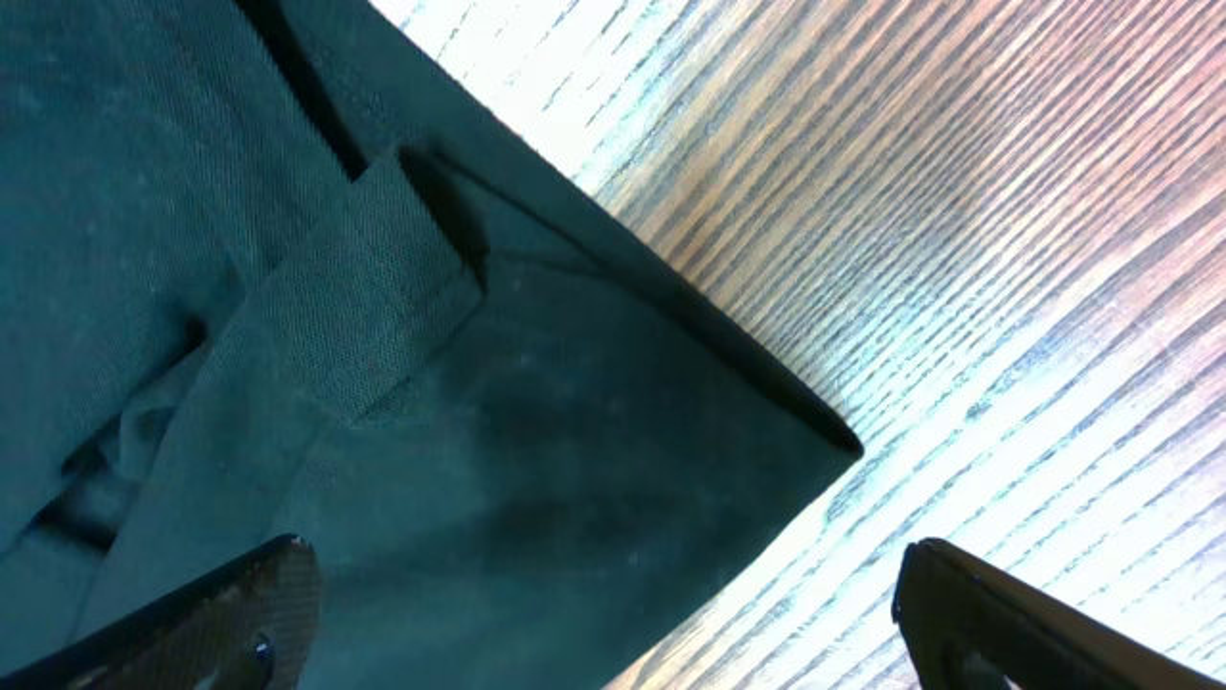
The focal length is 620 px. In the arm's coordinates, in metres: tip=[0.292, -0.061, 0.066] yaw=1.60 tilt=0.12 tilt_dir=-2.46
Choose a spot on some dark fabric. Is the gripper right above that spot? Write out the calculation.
Dark fabric: at (500, 451)
Going straight down, the gripper lands at: (628, 391)
Error right in the image ≈ -0.035 m
Error up in the image ≈ -0.020 m
Image right, in the arm's axes = (cos(yaw), sin(yaw)) = (cos(1.60), sin(1.60)) = (-0.029, 1.000)
Image up, in the arm's axes = (-sin(yaw), cos(yaw)) = (-1.000, -0.029)
Move = error right × image right + error up × image up = -0.035 × (-0.029, 1.000) + (-0.020) × (-1.000, -0.029) = (0.021, -0.034) m
Target = tip + move = (0.292, -0.061) + (0.021, -0.034) = (0.313, -0.095) m
Distance to move = √(0.021² + (-0.034)²) = 0.040 m
Lined up (within 0.02 m)? 0.040 ≥ 0.02, so no
